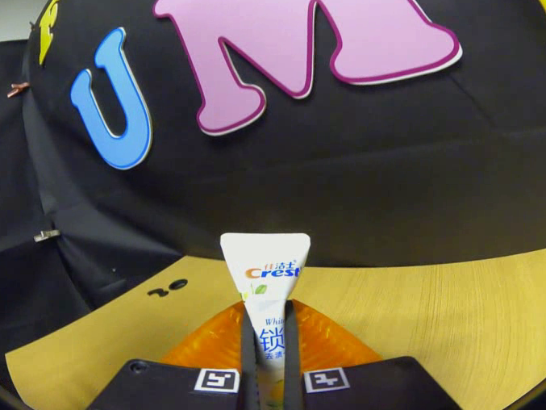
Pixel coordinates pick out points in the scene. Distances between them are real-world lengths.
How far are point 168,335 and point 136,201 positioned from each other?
1.249 ft

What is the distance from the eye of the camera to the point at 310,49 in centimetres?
23.7

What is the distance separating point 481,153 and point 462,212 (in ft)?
0.31

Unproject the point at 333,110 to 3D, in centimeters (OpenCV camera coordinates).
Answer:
(7.0, -12.0, 27.3)

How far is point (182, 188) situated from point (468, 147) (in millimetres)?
476

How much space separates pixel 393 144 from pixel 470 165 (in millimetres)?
100

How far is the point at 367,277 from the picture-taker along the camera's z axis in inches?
15.97

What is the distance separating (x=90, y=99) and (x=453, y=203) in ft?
2.37

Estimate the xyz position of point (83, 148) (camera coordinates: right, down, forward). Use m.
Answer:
(-0.531, -0.169, 0.570)

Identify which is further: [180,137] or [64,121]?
[64,121]

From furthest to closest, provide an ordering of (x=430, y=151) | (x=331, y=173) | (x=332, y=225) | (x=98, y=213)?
1. (x=98, y=213)
2. (x=332, y=225)
3. (x=331, y=173)
4. (x=430, y=151)

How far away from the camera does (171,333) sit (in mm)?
402

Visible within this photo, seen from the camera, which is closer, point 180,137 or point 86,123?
point 180,137

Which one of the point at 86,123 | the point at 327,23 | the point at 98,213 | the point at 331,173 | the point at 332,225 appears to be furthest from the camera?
the point at 98,213

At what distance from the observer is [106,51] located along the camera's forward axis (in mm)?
351

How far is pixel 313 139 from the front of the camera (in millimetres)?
307

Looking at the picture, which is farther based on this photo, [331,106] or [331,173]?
[331,173]

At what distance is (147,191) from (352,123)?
47.4 cm

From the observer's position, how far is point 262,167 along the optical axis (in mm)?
369

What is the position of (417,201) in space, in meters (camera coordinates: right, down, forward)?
(0.184, -0.002, 0.295)

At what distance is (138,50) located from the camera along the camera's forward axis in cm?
32.6

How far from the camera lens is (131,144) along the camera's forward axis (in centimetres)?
46.7

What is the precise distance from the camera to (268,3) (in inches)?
8.54
